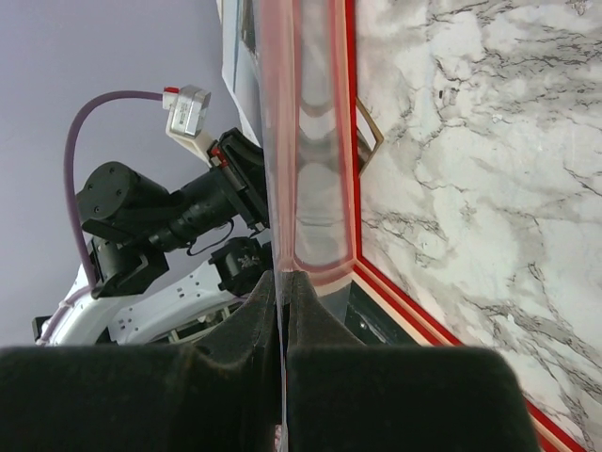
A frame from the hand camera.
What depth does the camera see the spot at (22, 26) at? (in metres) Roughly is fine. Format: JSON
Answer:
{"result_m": 0.57}
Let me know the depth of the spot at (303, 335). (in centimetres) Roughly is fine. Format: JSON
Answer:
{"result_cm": 8}
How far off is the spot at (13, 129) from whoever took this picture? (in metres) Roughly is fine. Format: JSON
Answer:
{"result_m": 0.62}
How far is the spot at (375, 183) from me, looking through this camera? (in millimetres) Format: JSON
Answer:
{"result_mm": 378}
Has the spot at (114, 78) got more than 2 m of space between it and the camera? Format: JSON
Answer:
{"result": false}
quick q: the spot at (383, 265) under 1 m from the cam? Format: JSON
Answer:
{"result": true}
